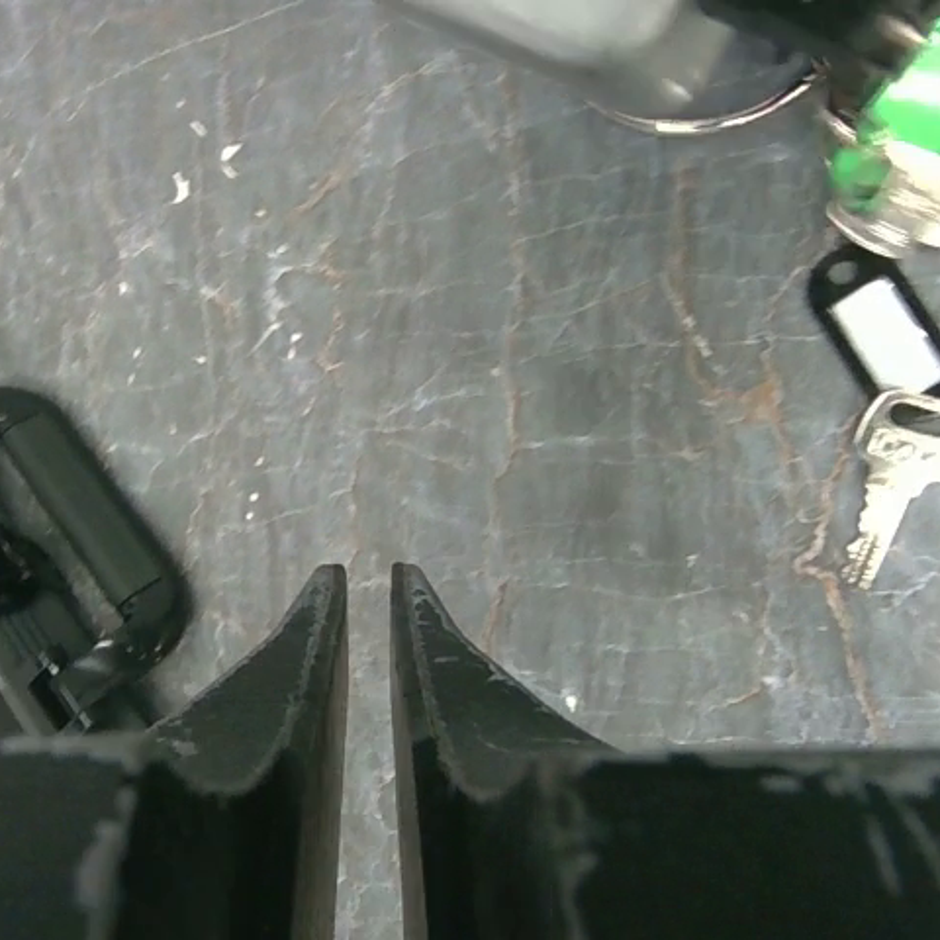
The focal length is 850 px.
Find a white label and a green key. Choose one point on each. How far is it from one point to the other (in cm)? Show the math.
White label: pixel (892, 343), depth ~ 21.2 cm
Green key: pixel (927, 108), depth ~ 18.7 cm
Gap across the image ~ 4.9 cm
Depth gap = 21.2 - 18.7 = 2.5 cm
Straight-line distance = sqrt(gap across the image**2 + depth gap**2) = sqrt(4.9**2 + 2.5**2) = 5.5 cm
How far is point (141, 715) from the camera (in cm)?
33.0
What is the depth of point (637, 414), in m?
0.245
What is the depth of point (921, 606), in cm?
21.6
